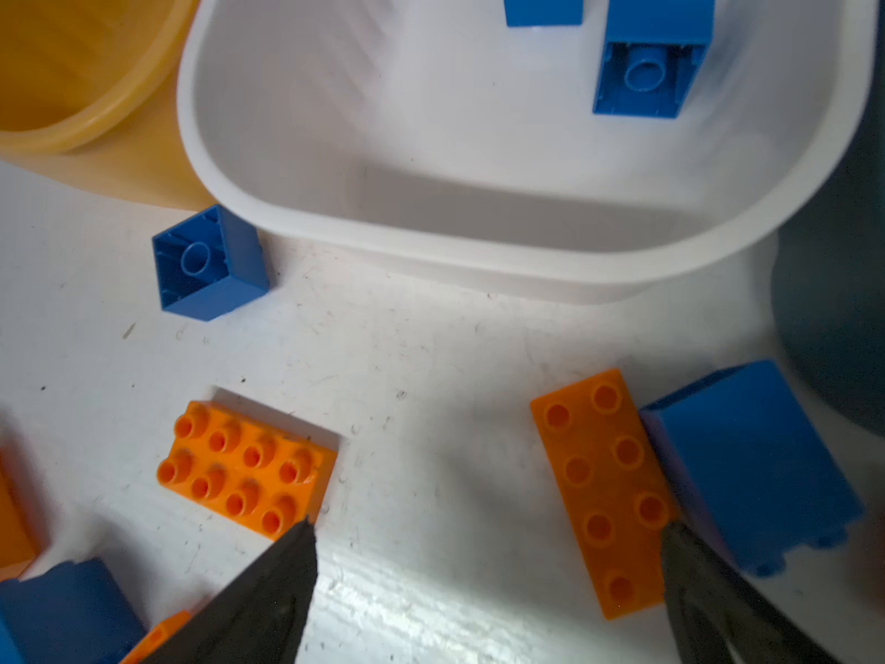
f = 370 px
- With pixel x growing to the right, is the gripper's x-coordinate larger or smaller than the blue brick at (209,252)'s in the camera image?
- Larger
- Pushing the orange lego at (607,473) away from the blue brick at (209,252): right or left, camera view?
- Right
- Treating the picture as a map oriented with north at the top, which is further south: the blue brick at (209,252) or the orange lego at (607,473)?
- The orange lego
